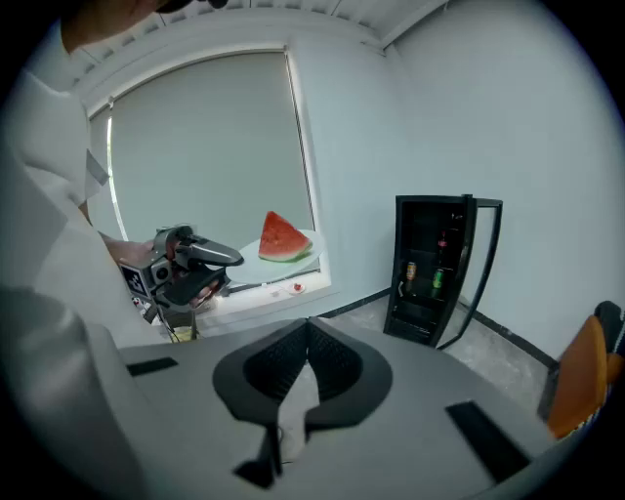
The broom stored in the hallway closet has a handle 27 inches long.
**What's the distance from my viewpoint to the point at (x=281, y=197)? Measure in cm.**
108.2 cm

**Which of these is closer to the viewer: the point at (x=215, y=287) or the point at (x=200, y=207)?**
the point at (x=215, y=287)

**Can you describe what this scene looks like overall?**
This is a wide fisheye view of a pale-walled room, with a dark gripper in the foreground. A slice of watermelon on a plate is held up near a window with its blind down, and a person in white is at the left beside another gripper device. A small black cabinet with its glass door open stands on the floor by the wall.

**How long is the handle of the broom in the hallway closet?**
The broom's handle is 27 inches long.

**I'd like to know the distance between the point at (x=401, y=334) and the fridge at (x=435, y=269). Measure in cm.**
57.2 cm

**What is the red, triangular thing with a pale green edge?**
It is a slice of watermelon.

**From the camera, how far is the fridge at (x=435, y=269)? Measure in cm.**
82.6 cm

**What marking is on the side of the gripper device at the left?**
A black and white square marker pattern

